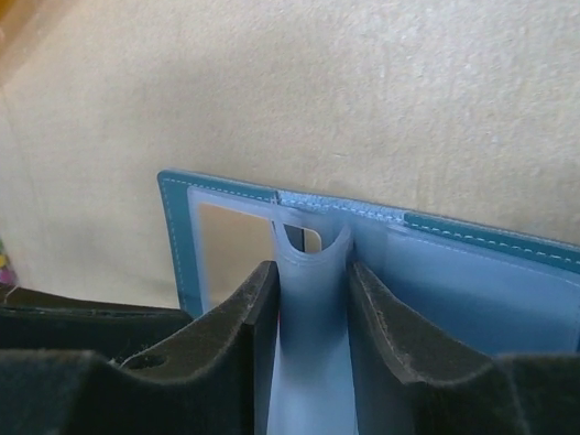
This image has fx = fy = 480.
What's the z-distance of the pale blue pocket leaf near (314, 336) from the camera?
0.140 m

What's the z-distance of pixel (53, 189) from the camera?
0.273 m

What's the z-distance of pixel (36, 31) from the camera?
0.230 m

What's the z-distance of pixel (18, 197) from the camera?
0.309 m

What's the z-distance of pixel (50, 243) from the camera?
0.301 m

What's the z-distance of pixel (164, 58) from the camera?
0.179 m

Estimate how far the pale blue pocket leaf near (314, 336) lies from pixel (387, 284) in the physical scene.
0.027 m

